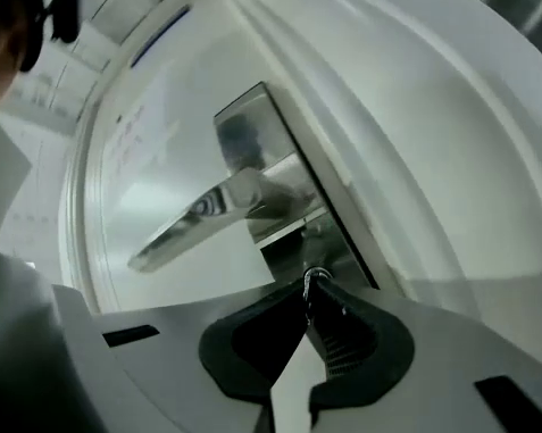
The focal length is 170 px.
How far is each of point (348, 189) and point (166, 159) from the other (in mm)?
247

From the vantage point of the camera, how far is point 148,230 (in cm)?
24.4

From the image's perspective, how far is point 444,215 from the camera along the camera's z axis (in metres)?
0.06

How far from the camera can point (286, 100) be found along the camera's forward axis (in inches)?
5.63

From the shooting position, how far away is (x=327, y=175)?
12.6 cm

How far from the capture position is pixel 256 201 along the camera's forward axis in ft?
0.34

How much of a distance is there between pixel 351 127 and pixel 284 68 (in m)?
0.09

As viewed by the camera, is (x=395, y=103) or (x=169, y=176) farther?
(x=169, y=176)

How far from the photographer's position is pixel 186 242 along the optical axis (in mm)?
117

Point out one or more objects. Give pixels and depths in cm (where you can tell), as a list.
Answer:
- lever handle [196, 221]: 9.6 cm
- lock plate [249, 140]: 15.8 cm
- key [314, 276]

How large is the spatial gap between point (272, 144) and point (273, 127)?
0.02 m

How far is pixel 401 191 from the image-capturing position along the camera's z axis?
0.251 feet

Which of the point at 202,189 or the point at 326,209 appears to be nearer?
the point at 326,209

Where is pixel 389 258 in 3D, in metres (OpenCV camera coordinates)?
(0.082, 0.032, 0.103)

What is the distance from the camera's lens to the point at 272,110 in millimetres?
147

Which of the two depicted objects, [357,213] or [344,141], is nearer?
[344,141]

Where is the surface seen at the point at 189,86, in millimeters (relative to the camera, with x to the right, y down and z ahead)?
(-141, -200, 226)

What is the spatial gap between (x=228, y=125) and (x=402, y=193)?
17.5cm
